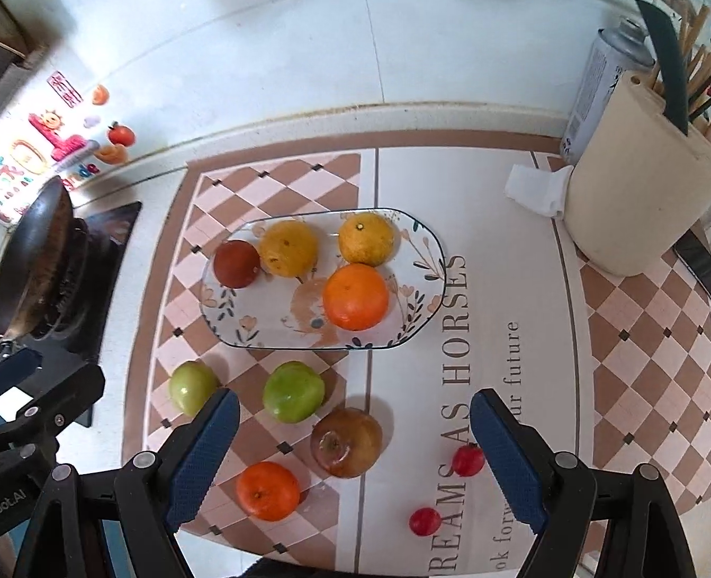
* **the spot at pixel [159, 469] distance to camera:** 6 centimeters
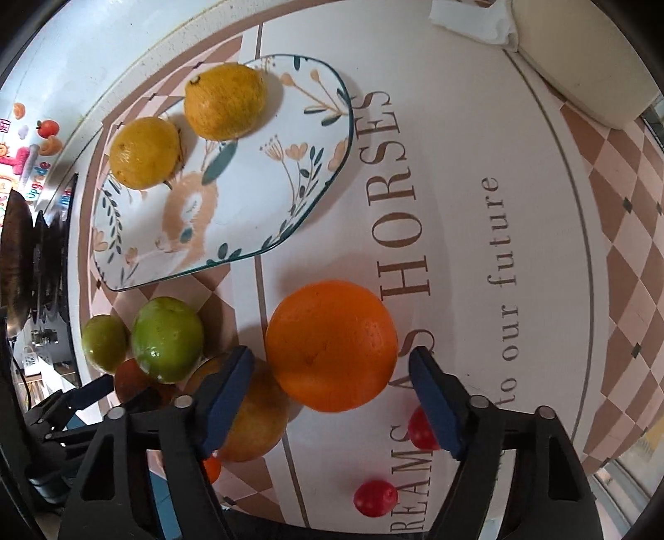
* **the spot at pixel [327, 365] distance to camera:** 10 centimeters
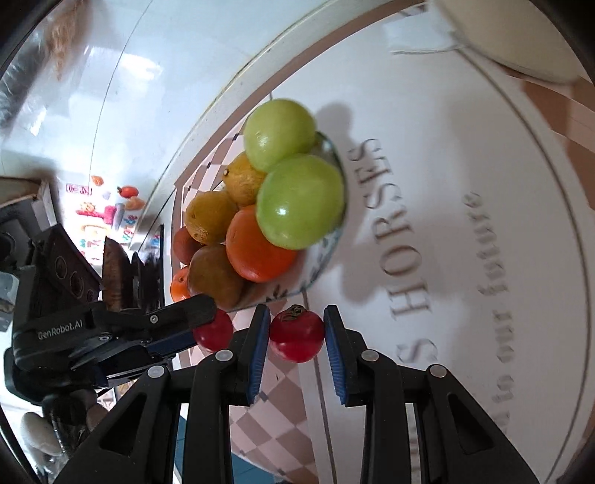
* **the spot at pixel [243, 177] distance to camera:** 18 centimeters
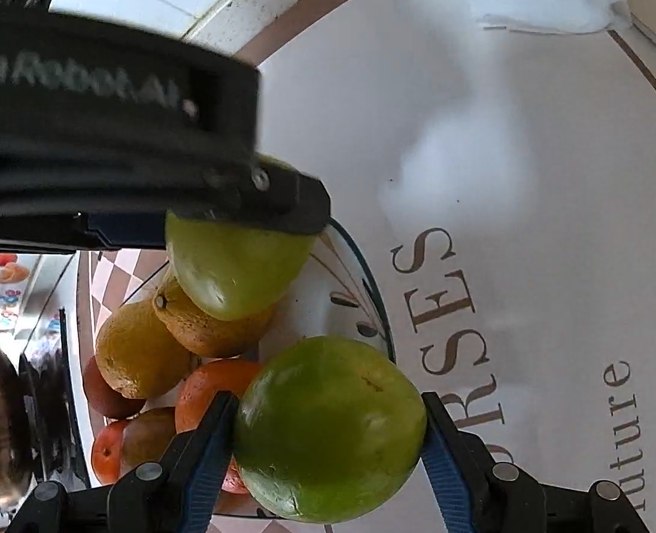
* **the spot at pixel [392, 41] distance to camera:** 17 centimeters
